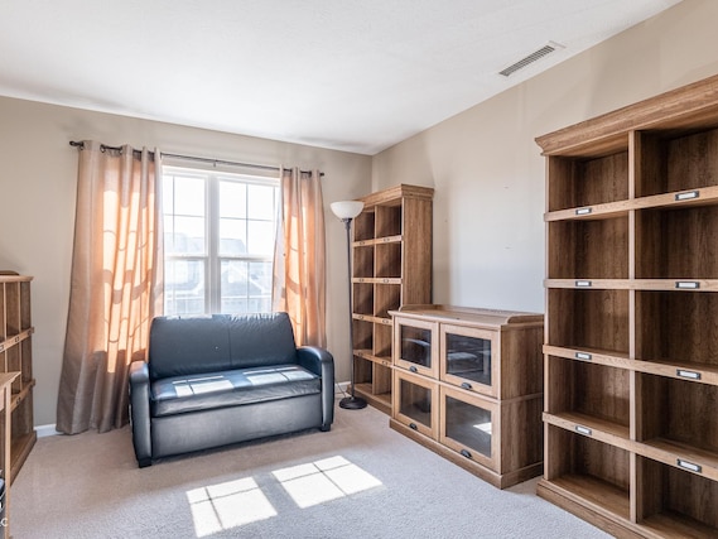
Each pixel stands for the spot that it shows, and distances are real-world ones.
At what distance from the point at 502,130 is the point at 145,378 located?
3055 millimetres

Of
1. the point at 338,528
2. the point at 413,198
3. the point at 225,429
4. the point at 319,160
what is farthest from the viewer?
the point at 319,160

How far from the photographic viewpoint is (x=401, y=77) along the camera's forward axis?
9.46 feet

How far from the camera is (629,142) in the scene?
2.04 m

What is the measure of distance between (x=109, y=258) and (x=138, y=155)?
2.94ft

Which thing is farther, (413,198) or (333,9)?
(413,198)

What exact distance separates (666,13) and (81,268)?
13.5 ft

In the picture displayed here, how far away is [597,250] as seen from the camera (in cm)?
243

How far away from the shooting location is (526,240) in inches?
114

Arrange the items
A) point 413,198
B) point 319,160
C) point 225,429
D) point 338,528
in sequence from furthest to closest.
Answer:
1. point 319,160
2. point 413,198
3. point 225,429
4. point 338,528

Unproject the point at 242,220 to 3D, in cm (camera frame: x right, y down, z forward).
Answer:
(-114, -48, 399)

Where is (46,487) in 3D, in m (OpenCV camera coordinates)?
(-1.84, 1.28, 2.34)

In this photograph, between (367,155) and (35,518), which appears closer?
(35,518)

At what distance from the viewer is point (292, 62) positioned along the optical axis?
8.64 ft

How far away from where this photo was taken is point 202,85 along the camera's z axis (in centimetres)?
291

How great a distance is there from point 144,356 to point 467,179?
3.06 metres

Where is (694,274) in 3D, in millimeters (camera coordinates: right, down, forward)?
(1596, 24, 2034)

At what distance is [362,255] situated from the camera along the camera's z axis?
4.34 meters

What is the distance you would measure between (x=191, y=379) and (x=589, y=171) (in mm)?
3029

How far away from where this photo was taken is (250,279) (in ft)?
13.2

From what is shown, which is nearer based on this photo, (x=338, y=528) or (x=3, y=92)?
(x=338, y=528)

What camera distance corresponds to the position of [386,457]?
2.82 m

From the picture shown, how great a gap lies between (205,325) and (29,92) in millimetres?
2170
